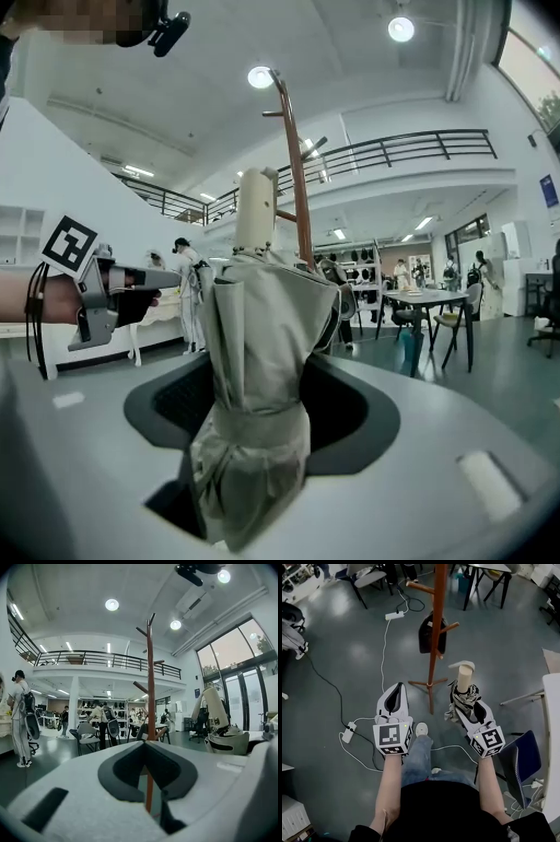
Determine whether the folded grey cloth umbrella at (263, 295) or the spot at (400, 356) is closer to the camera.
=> folded grey cloth umbrella at (263, 295)
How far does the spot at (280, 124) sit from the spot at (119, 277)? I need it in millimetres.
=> 5182
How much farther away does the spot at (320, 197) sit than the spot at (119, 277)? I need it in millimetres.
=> 2827
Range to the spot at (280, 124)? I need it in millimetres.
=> 3346
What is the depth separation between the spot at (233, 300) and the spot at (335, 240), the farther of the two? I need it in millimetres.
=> 4707
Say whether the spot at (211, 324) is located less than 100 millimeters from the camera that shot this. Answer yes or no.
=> yes
